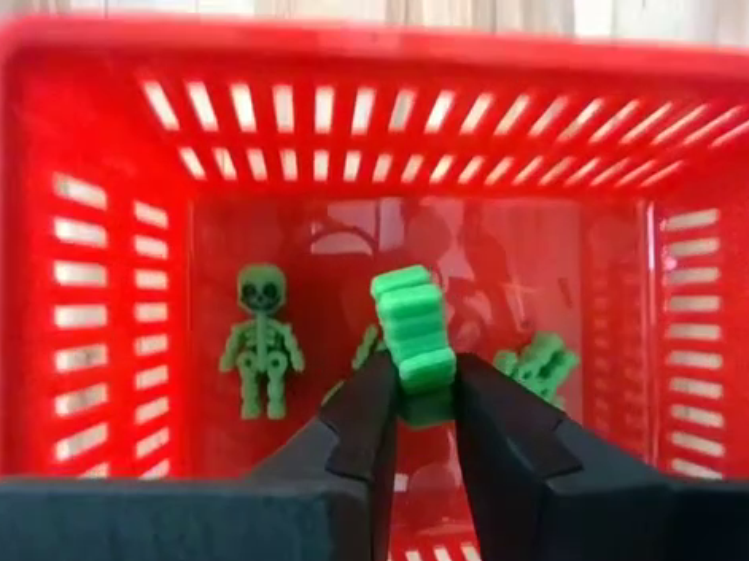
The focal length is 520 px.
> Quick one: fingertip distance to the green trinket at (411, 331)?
2.3 cm
